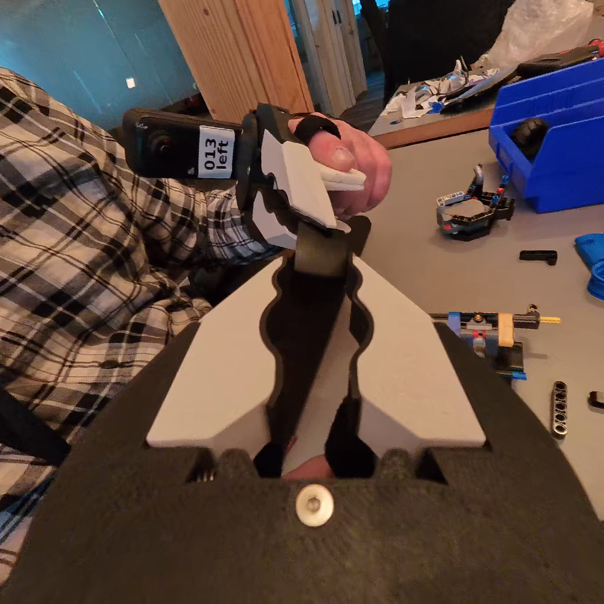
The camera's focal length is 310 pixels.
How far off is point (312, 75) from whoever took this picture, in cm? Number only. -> 395.4
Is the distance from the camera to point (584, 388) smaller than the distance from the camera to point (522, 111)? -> Yes.
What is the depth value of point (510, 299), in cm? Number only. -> 28.4
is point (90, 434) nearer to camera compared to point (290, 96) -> Yes.
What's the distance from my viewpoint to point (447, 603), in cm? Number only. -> 4.1
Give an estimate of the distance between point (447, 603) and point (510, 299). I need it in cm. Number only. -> 30.5
